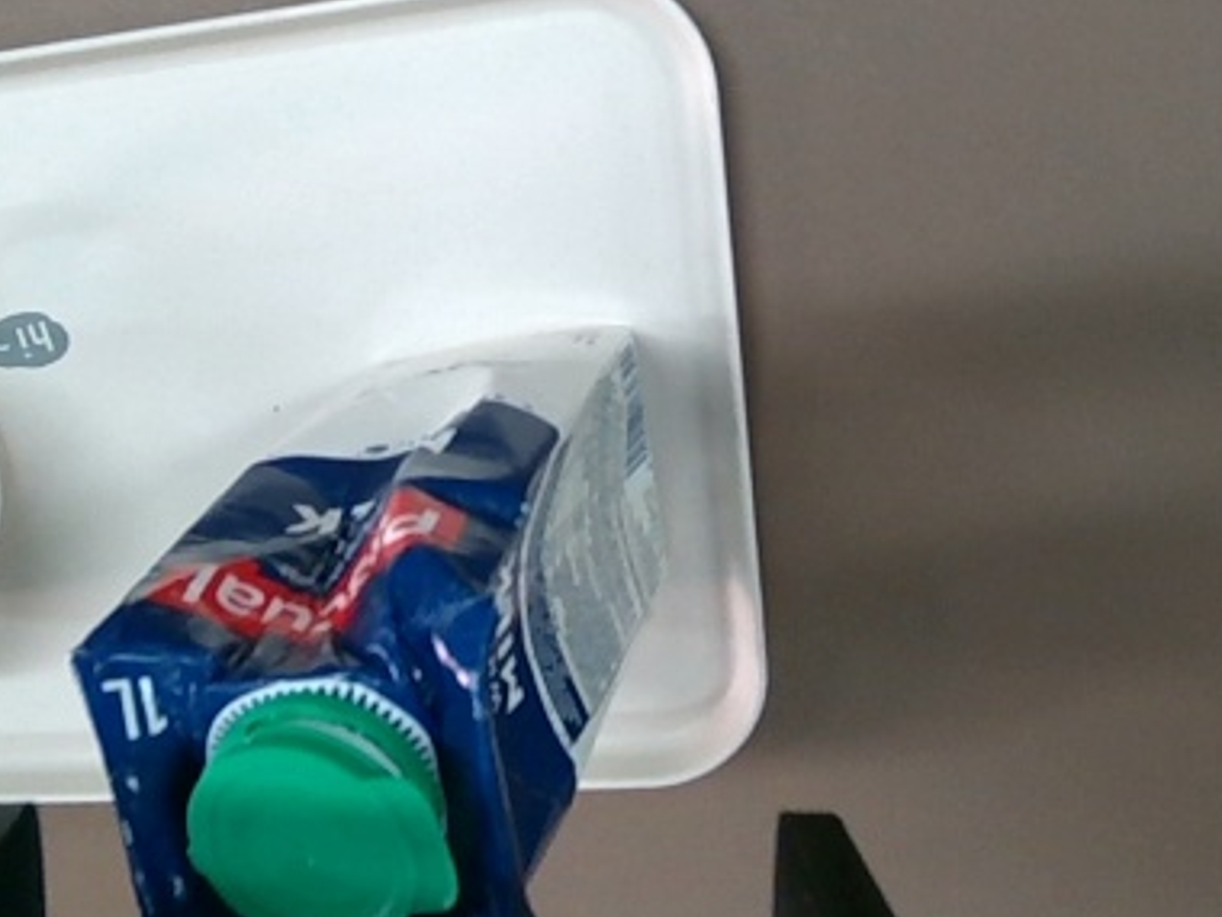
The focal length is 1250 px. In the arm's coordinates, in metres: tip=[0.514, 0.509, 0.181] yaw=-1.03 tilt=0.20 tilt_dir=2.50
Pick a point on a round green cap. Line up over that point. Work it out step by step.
Round green cap: pixel (319, 802)
Going straight down, the gripper lands at: (421, 844)
Error right in the image ≈ -0.009 m
Error up in the image ≈ 0.015 m
Image right, in the arm's axes = (cos(yaw), sin(yaw)) = (cos(-1.03), sin(-1.03)) = (0.515, -0.857)
Image up, in the arm's axes = (-sin(yaw), cos(yaw)) = (0.857, 0.515)
Move = error right * image right + error up * image up = -0.009 * (0.515, -0.857) + 0.015 * (0.857, 0.515) = (0.008, 0.015) m
New position = tip + move = (0.514, 0.509) + (0.008, 0.015) = (0.522, 0.524) m
Length of the move = sqrt(0.008^2 + 0.015^2) = 0.017 m
Lined up to begin with (within 0.02 m)? 0.017 < 0.02, so yes
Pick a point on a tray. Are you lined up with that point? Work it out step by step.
Tray: pixel (149, 239)
Going straight down, the gripper lands at: (421, 844)
Error right in the image ≈ -0.120 m
Error up in the image ≈ 0.067 m
Image right, in the arm's axes = (cos(yaw), sin(yaw)) = (cos(-1.03), sin(-1.03)) = (0.515, -0.857)
Image up, in the arm's axes = (-sin(yaw), cos(yaw)) = (0.857, 0.515)
Move = error right * image right + error up * image up = -0.120 * (0.515, -0.857) + 0.067 * (0.857, 0.515) = (-0.004, 0.137) m
New position = tip + move = (0.514, 0.509) + (-0.004, 0.137) = (0.510, 0.646) m
Length of the move = sqrt((-0.004)^2 + 0.137^2) = 0.137 m
Lined up (within 0.02 m)? 0.137 >= 0.02, so no
